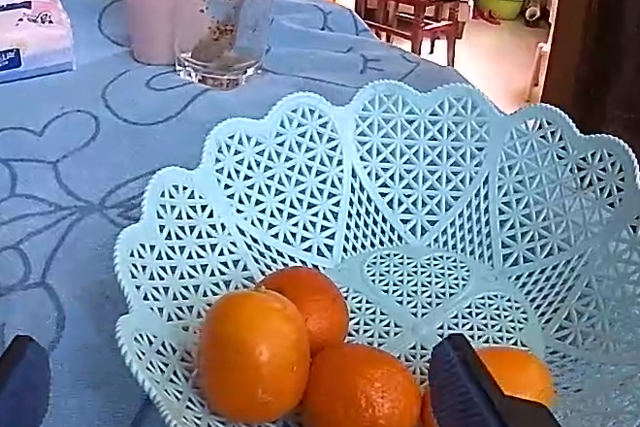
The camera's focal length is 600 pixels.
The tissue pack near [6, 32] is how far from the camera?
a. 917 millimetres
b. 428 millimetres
b.
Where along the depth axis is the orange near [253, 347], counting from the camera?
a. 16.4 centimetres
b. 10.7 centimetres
a.
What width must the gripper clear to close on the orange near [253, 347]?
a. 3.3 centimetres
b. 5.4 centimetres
a.
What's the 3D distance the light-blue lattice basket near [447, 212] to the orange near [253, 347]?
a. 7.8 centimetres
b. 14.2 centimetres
b.
